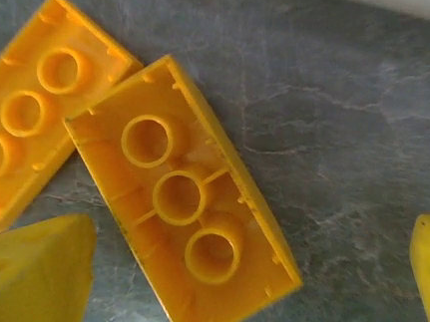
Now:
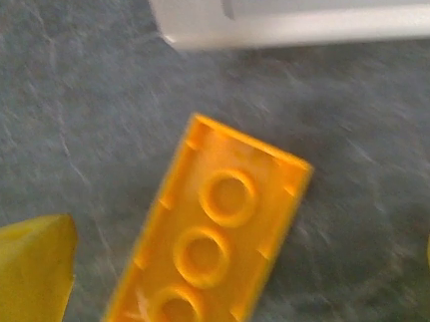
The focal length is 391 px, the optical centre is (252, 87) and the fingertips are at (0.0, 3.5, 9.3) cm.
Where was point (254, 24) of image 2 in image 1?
out of view
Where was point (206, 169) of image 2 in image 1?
[53, 45]
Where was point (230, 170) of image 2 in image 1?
[72, 51]
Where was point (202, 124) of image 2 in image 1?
[57, 3]
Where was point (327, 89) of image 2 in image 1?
[185, 11]
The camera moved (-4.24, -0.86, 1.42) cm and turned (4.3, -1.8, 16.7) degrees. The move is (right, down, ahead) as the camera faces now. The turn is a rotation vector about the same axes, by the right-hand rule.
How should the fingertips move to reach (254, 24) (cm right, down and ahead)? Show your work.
Match in image 1: out of view, so can't triangulate
Depth ≈ 7.9 cm
Right of the camera = (x - centre x) × depth / focal length = (254 - 252) × 7.9 / 391 = 0.0 cm
Down from the camera = (y - centre y) × depth / focal length = (24 - 87) × 7.9 / 391 = -1.3 cm
Offset = (right, down, depth) - fingertips = (0.0, -1.3, 7.9) - (0.0, 3.5, 9.3) = (0.0, -4.8, -1.4) cm
Between the fingers? no
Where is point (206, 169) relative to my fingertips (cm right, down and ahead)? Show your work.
Match in image 1: (53, 45)
Lens distortion: small
With the camera's turn undone = (53, 45) rotated by (-4.3, 1.8, -16.7) degrees = (69, 131)
Shift in x = 69 - 206 = -137 px
Pixels from centre = 69 - 252 = -183 px
Depth = (focal length × move right - pixels from centre × move ahead) / shift = (391 × (-4.24) - (-183) × 1.42) / (-137) = (-1657.84 - (-259.86)) / (-137) = -1397.98 / (-137) = 10.2 cm
Right of the camera = (x - centre x) × depth / focal length = (206 - 252) × 10.2 / 391 = -1.2 cm
Down from the camera = (y - centre y) × depth / focal length = (169 - 87) × 10.2 / 391 = 2.1 cm
Offset = (right, down, depth) - fingertips = (-1.2, 2.1, 10.2) - (0.0, 3.5, 9.3) = (-1.2, -1.4, 0.9) cm
Between the fingers? maybe
